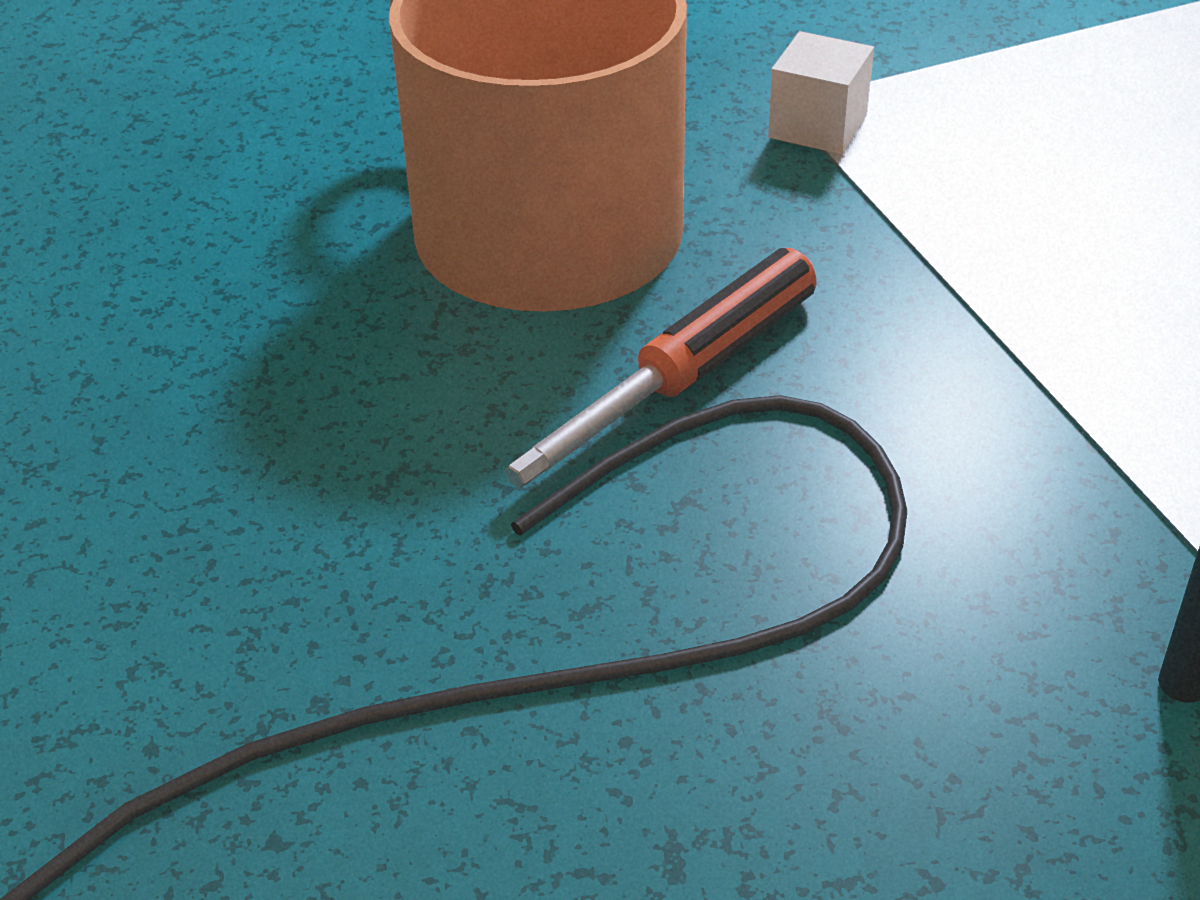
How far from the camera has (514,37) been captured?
0.57 m

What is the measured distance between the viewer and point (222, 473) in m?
0.49

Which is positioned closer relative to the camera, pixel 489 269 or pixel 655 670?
pixel 655 670

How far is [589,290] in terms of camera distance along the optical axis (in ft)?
1.76

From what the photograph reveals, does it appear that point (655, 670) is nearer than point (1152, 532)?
Yes

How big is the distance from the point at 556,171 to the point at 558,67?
0.09 m

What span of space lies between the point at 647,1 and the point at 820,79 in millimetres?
73

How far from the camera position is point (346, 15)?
678mm

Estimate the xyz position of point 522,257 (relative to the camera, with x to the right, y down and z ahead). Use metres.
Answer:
(-0.024, -0.059, 0.524)

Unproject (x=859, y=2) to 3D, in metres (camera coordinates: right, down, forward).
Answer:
(0.102, -0.176, 0.677)

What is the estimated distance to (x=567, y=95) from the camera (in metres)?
0.49

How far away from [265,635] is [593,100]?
0.579 ft

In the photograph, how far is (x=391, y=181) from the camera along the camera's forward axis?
59.2cm

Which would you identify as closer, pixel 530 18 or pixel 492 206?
pixel 492 206

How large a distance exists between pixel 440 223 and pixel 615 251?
2.16 inches

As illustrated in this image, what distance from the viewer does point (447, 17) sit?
0.55 m

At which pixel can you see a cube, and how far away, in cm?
[820, 92], 58.4 cm

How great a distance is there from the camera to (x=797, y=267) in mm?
524
